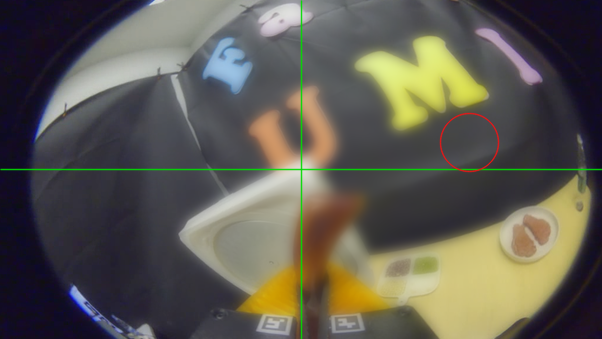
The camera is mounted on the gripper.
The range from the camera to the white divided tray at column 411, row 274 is 349 millimeters.
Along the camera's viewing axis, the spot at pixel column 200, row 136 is 780 millimeters out.
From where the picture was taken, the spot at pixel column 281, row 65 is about 590 millimeters away.
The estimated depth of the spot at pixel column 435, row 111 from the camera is 418 millimeters.
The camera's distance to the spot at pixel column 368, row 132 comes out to 528 millimeters.
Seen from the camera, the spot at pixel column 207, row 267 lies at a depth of 592 millimeters.
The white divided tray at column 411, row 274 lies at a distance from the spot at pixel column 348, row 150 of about 443 millimeters.
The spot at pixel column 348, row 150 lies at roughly 561 millimeters from the camera.
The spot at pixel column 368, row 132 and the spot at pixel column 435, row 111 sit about 227 millimeters from each other.
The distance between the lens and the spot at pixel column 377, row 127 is 512 millimeters.
